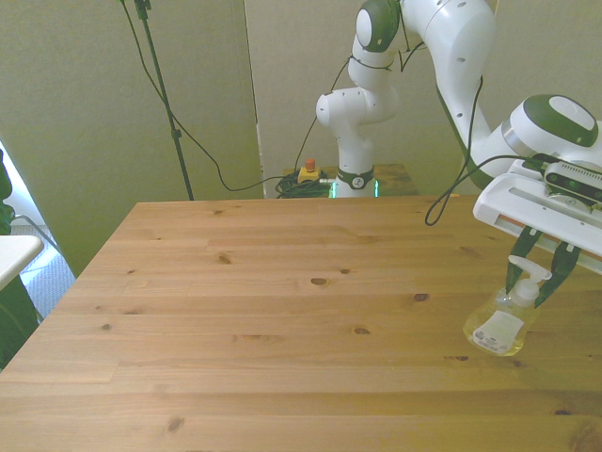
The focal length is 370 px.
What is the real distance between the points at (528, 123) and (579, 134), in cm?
6.4
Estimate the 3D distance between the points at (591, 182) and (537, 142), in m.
0.089
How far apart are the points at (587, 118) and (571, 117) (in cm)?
2.6
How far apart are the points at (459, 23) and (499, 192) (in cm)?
30.9
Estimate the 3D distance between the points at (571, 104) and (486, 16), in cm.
20.4
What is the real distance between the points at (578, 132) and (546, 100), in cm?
6.3
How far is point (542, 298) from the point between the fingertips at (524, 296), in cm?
1.8
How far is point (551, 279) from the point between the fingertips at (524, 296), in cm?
3.7
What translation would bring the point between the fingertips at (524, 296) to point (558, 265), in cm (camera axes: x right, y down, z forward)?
4.7, -3.4, 1.1
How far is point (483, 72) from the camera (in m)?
0.657
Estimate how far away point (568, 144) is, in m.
0.511
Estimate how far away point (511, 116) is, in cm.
56.1
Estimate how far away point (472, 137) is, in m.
0.651
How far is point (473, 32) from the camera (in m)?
0.607
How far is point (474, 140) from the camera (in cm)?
64.9
